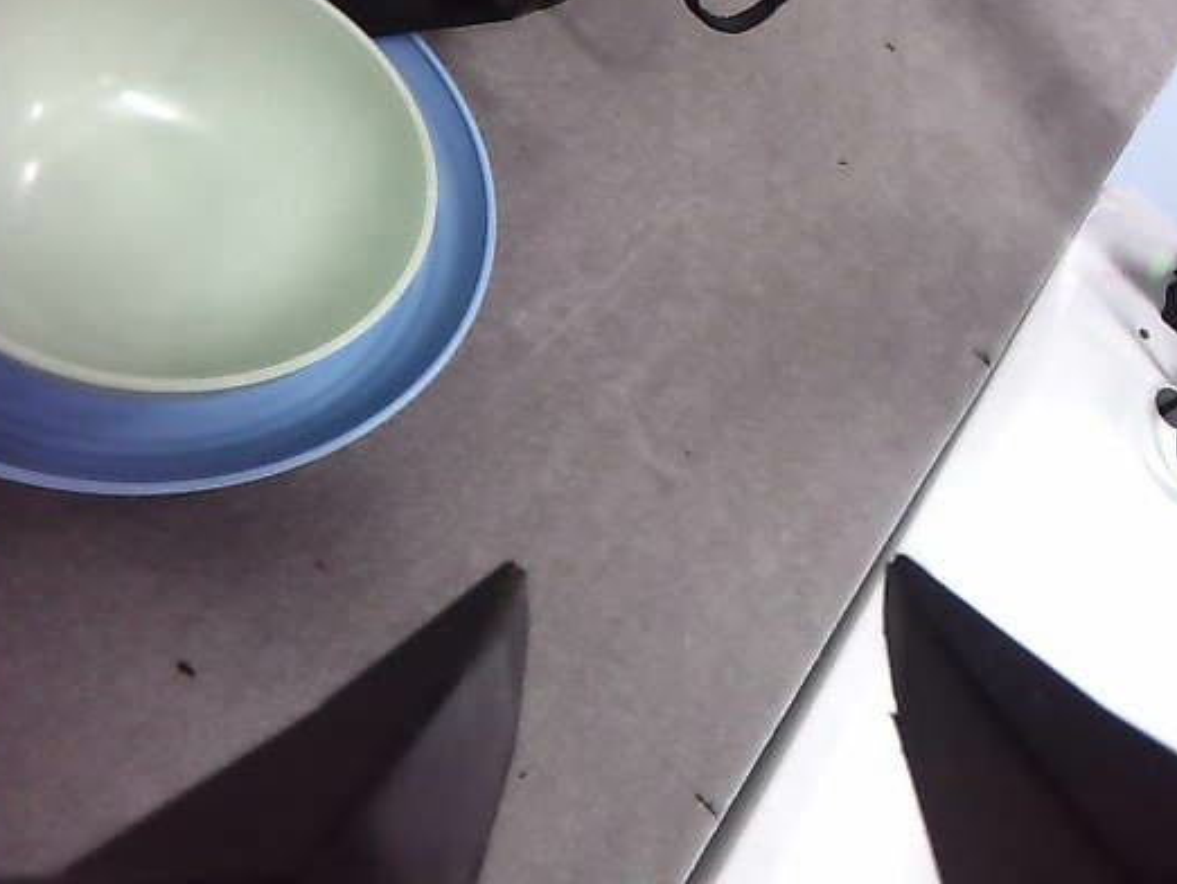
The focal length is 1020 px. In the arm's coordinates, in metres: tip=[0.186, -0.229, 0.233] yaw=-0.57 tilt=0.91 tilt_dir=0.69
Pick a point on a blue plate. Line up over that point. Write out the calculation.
Blue plate: at (434, 310)
Where the gripper would land: (454, 773)
Gap right in the picture ≈ -0.027 m
Gap up in the picture ≈ 0.125 m
Picture right, in the arm's axes = (cos(yaw), sin(yaw)) = (cos(-0.57), sin(-0.57)) = (0.842, -0.540)
Picture up, in the arm's axes = (-sin(yaw), cos(yaw)) = (0.540, 0.842)
Move = gap right * picture right + gap up * picture up = -0.027 * (0.842, -0.540) + 0.125 * (0.540, 0.842) = (0.045, 0.120) m
Target = tip + move = (0.186, -0.229) + (0.045, 0.120) = (0.231, -0.109) m
Length of the move = sqrt(0.045^2 + 0.120^2) = 0.128 m
Already lined up (within 0.02 m)? 0.128 >= 0.02, so no
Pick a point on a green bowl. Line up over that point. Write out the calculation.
Green bowl: at (174, 154)
Where the gripper would land: (454, 773)
Gap right in the picture ≈ -0.106 m
Gap up in the picture ≈ 0.164 m
Picture right, in the arm's axes = (cos(yaw), sin(yaw)) = (cos(-0.57), sin(-0.57)) = (0.842, -0.540)
Picture up, in the arm's axes = (-sin(yaw), cos(yaw)) = (0.540, 0.842)
Move = gap right * picture right + gap up * picture up = -0.106 * (0.842, -0.540) + 0.164 * (0.540, 0.842) = (-0.001, 0.195) m
Target = tip + move = (0.186, -0.229) + (-0.001, 0.195) = (0.185, -0.034) m
Length of the move = sqrt((-0.001)^2 + 0.195^2) = 0.195 m
Already lined up (within 0.02 m)? 0.195 >= 0.02, so no
